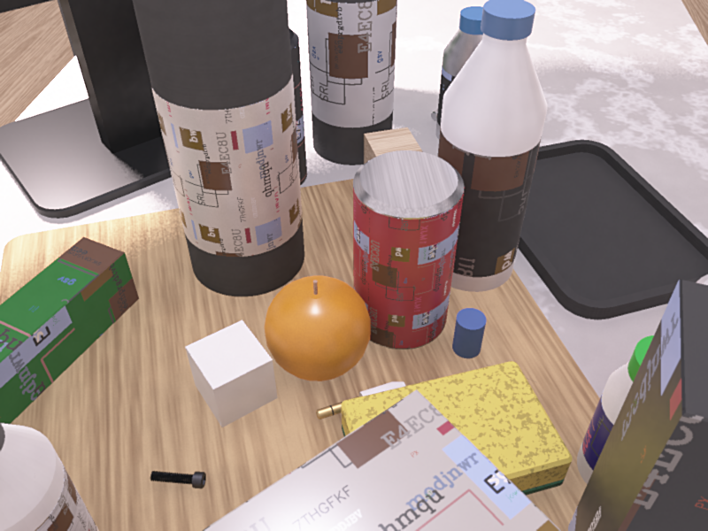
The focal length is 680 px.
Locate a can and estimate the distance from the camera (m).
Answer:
[405, 244], 0.395 m

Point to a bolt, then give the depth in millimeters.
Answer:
[180, 478], 386 millimeters

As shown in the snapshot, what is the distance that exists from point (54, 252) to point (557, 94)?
519 mm

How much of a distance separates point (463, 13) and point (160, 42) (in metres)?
0.303

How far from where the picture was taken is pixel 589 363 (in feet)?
1.498

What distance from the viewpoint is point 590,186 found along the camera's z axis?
23.53 inches

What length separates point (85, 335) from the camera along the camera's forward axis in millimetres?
458

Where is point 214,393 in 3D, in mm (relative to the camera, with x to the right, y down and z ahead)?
(-81, 74, 395)

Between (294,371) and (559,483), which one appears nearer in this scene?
(559,483)

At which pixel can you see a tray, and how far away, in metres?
[605,234], 0.550 metres

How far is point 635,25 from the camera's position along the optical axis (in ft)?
2.790

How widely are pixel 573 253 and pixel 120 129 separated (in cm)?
40.8

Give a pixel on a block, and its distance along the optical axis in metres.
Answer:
[232, 373], 0.401 metres

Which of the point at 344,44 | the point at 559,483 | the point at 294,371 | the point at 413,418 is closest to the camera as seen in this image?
the point at 413,418

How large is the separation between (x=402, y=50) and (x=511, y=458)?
558mm

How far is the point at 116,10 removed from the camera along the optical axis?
55.5 centimetres

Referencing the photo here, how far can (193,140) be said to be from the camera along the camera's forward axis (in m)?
0.413

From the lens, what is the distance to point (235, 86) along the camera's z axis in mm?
389

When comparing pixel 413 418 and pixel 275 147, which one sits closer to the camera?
pixel 413 418

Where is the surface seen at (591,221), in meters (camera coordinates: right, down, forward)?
(0.196, -0.036, 0.562)

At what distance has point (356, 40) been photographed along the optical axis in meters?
0.546
